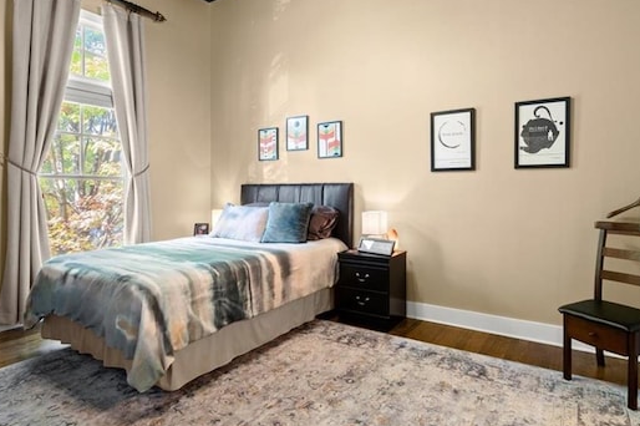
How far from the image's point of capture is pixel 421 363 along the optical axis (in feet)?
8.64

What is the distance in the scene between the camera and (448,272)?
133 inches

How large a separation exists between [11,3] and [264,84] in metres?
2.31

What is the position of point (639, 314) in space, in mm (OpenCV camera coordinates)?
(1800, 570, 2122)

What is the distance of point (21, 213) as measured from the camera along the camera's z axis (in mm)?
3424

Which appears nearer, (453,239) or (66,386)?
(66,386)

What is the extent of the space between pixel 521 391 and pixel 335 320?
1.65m

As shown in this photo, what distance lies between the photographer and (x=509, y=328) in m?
3.09

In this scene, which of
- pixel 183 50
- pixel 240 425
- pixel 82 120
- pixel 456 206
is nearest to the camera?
pixel 240 425

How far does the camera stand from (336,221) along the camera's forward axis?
3.87 meters

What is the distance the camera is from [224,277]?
8.55 ft

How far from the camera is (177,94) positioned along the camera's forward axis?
4786 mm

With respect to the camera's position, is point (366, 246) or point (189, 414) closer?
point (189, 414)

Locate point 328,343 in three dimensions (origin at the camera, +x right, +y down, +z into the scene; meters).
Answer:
(0.07, 0.99, 3.02)

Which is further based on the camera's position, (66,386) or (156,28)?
(156,28)

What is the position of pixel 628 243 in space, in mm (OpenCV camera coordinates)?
(2164, 213, 2628)

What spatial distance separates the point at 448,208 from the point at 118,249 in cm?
275

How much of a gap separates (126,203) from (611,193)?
4.46 meters

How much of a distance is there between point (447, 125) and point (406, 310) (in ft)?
5.65

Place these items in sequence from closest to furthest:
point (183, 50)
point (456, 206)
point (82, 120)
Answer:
point (456, 206) → point (82, 120) → point (183, 50)

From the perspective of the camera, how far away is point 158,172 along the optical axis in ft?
15.1

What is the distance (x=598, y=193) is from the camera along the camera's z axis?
269 centimetres

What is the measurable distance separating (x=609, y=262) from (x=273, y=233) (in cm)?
269
